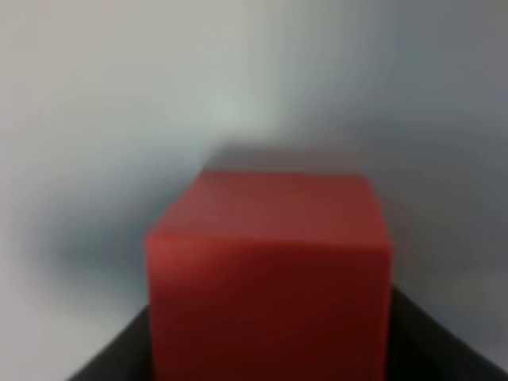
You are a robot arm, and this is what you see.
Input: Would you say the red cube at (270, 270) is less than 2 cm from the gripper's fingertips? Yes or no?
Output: no
